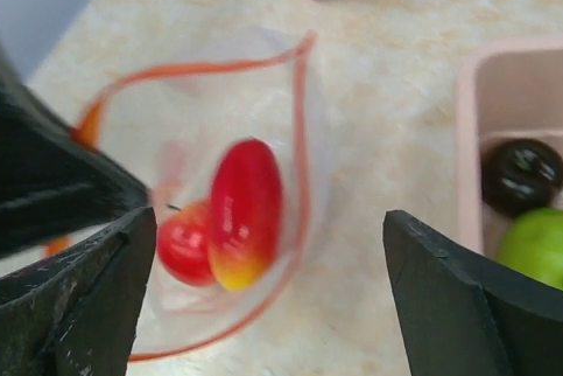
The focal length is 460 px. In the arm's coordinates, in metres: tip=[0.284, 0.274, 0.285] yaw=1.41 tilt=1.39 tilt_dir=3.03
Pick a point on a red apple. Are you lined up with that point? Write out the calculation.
Red apple: at (182, 235)
Spot straight below the gripper: (364, 333)
Gap right in the image ≈ -0.137 m
Gap up in the image ≈ 0.074 m
Image right, in the arm's axes = (cos(yaw), sin(yaw)) = (cos(1.41), sin(1.41)) = (0.160, 0.987)
Image up, in the arm's axes = (-sin(yaw), cos(yaw)) = (-0.987, 0.160)
Move = gap right · image right + gap up · image up = -0.137 · (0.160, 0.987) + 0.074 · (-0.987, 0.160) = (-0.095, -0.123) m
Target = tip + move = (0.284, 0.274) + (-0.095, -0.123) = (0.189, 0.151) m
Distance to move = √((-0.095)² + (-0.123)²) = 0.155 m
Lined up (within 0.02 m)? 0.155 ≥ 0.02, so no
